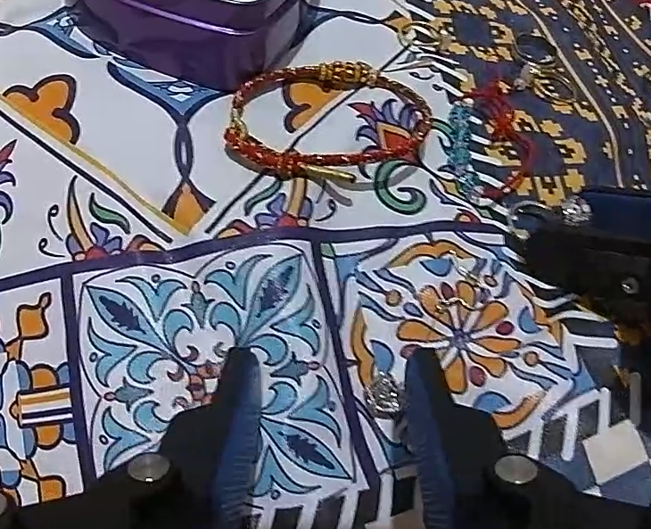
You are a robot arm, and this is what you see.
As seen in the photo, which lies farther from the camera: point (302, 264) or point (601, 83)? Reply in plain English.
When point (302, 264) and point (601, 83) are compared by camera distance, the farther is point (601, 83).
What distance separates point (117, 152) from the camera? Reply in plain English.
The z-distance from the camera to point (117, 152) is 147 millimeters.
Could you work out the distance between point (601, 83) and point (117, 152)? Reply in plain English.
The 3D distance between point (601, 83) and point (117, 152) comes to 197 millimeters.
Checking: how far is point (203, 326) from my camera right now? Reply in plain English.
Along the camera's viewing axis, point (203, 326) is 129 millimeters out.
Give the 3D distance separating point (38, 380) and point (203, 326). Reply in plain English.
The real-world distance between point (38, 380) and point (203, 326) is approximately 46 millimeters.
